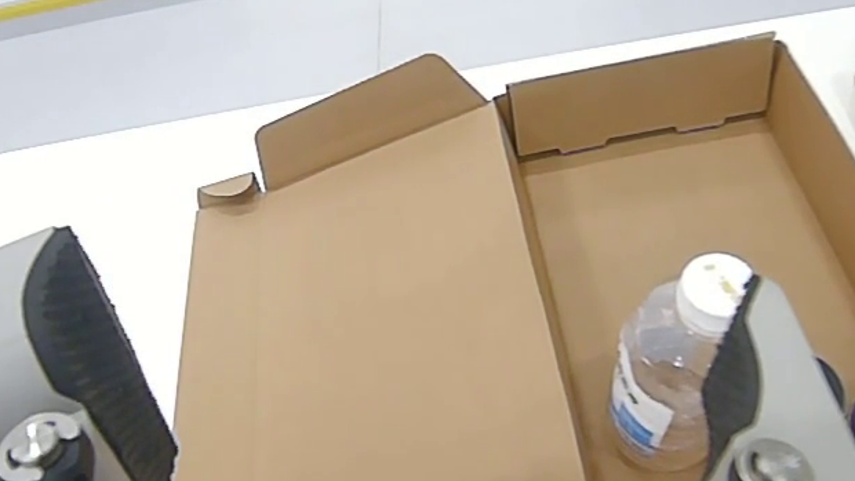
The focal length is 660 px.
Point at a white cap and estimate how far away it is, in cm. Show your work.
Pixel: (712, 288)
Edges: (689, 329), (727, 254)
Span in the image = sqrt((727 - 689)**2 + (329 - 254)**2) = 84 px
True span ~ 3.5 cm
Depth = focal length * true span / span in the image = 660 * 3.5 / 84 = 27.5 cm
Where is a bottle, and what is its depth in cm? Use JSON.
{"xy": [669, 343], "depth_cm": 29.5}
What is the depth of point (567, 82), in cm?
49.5
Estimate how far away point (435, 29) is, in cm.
191.6
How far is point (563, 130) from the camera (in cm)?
52.4
